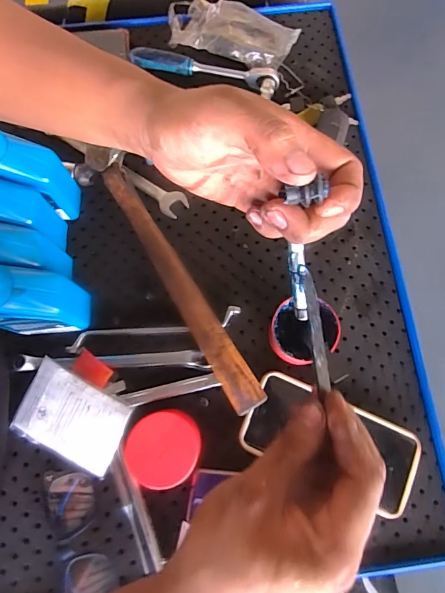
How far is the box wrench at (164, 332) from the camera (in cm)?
42.9
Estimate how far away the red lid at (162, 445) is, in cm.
36.3
